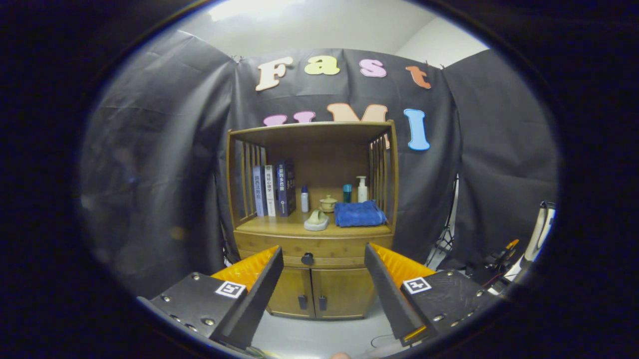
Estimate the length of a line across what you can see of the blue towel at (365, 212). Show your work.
Physical span ≈ 16.9 cm
Edge pixels: (335, 214), (383, 212)
Span in the image = √((383 - 335)² + (214 - 212)²) = 48 px
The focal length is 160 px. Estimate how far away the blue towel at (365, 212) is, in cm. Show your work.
Depth = focal length · physical span / span in the image = 160 · 16.9 / 48 = 56.3 cm
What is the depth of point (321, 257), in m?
0.480
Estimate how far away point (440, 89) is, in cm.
78.6
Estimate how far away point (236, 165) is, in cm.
85.5
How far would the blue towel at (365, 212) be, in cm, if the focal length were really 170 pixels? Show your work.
Depth = focal length · physical span / span in the image = 170 · 16.9 / 48 = 59.9 cm
